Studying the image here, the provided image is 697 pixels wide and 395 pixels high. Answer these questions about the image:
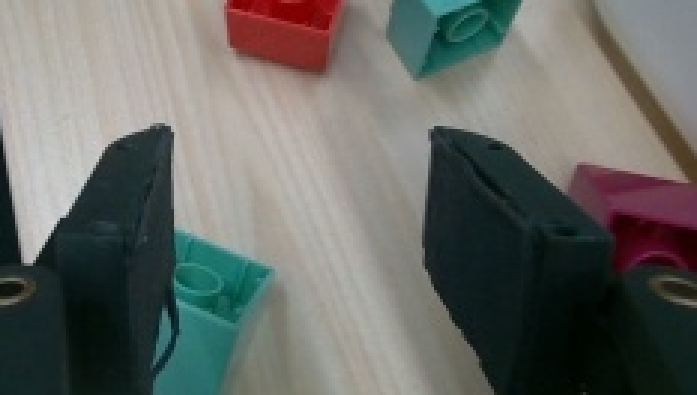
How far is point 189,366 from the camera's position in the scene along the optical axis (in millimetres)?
142

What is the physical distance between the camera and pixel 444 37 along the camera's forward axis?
7.98 inches

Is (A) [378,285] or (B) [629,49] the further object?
(B) [629,49]

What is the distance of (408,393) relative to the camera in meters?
0.167

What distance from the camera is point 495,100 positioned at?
7.98 inches

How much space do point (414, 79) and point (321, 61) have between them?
1.18 inches

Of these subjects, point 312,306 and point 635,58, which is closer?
point 312,306

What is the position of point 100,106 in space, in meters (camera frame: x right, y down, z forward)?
(-0.076, -0.028, 0.190)

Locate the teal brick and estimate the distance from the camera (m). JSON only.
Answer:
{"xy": [210, 327], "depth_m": 0.138}

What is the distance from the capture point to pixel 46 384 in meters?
0.054

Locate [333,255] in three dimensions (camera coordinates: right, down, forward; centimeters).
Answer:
(-0.5, 1.5, 17.9)

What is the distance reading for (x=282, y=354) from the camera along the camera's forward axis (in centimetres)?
16.7

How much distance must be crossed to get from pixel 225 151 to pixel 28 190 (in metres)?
0.058

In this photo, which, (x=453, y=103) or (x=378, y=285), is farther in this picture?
(x=453, y=103)

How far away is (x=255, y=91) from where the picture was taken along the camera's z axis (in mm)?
196

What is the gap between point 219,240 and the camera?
0.580 ft

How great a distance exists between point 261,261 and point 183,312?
40mm

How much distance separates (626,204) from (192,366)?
0.342ft
